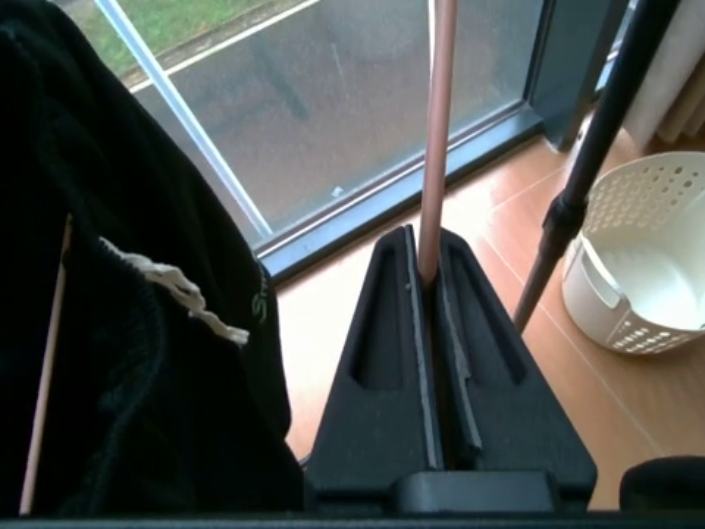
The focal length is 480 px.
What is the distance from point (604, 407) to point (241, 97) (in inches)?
39.29

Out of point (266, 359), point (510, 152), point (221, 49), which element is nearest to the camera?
point (266, 359)

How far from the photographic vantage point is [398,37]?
0.94 m

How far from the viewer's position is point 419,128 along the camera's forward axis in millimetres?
1178

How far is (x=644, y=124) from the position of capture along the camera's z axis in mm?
1163

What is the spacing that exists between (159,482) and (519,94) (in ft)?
4.32

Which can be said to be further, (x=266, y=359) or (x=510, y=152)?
(x=510, y=152)

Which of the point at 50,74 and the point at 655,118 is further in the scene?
the point at 655,118

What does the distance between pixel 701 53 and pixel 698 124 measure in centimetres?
28.0

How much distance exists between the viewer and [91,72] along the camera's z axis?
283mm

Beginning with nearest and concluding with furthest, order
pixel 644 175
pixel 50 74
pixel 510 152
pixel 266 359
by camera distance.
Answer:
pixel 50 74 < pixel 266 359 < pixel 644 175 < pixel 510 152

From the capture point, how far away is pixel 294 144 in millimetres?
1012

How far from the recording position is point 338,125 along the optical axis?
3.389 feet

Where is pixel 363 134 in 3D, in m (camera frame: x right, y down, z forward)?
(0.026, -0.297, 1.092)

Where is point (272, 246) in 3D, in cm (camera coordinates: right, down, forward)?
(-19.7, -4.7, 121.1)

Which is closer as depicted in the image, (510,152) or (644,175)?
(644,175)

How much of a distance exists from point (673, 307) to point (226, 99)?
1073 mm

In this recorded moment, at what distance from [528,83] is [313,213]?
666 millimetres

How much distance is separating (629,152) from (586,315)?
540 millimetres

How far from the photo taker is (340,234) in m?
1.22

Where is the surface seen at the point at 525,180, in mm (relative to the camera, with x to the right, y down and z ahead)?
(476, -235, 1295)

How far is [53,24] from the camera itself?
264 mm

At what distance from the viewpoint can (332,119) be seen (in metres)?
1.01
